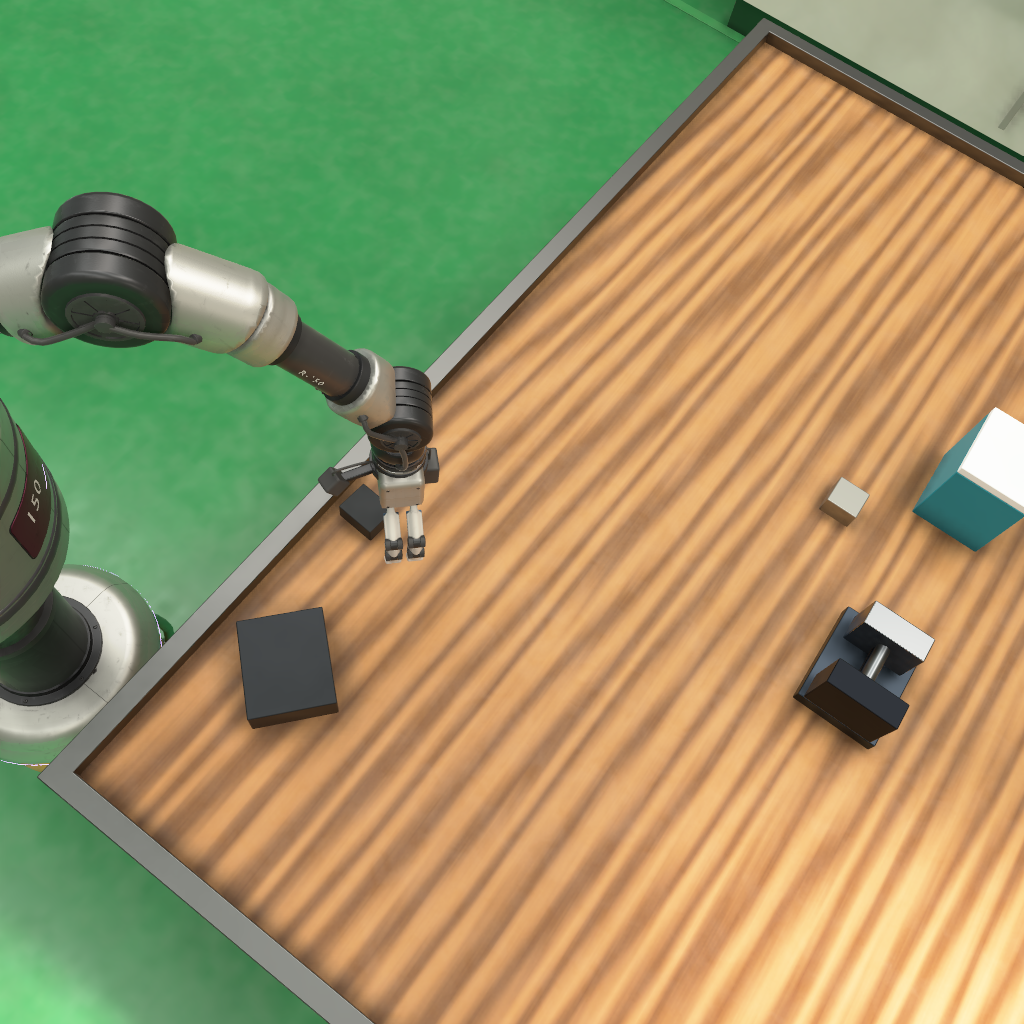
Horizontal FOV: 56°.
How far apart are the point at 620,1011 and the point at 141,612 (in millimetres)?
1073

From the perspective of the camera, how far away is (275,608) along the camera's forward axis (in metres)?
1.281

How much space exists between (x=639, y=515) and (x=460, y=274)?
4.584 feet

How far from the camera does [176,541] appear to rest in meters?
2.171

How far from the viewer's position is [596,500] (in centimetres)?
140.8

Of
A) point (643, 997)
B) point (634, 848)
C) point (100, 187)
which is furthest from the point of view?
point (100, 187)

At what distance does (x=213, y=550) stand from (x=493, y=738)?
45.65 inches

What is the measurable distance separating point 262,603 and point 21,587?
29.0 centimetres

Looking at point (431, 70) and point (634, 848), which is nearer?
point (634, 848)

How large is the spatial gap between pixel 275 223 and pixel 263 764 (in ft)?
5.972

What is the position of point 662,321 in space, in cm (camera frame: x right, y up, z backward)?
(24.8, 31.4, -156.8)

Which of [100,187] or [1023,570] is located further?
[100,187]

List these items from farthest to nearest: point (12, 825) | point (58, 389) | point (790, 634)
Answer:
point (58, 389) → point (12, 825) → point (790, 634)

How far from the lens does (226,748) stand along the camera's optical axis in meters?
1.195

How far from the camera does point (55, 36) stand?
9.210ft

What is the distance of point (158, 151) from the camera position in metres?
2.662

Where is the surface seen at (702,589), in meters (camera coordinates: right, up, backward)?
(0.273, -0.111, -1.365)

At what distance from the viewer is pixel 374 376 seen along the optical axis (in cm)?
95.2

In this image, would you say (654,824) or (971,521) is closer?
(654,824)

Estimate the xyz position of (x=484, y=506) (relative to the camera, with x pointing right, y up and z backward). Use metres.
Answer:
(-0.040, 0.008, -1.383)

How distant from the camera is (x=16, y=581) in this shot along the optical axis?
1.145 metres

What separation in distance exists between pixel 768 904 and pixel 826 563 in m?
0.490

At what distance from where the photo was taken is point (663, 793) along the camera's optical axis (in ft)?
4.045
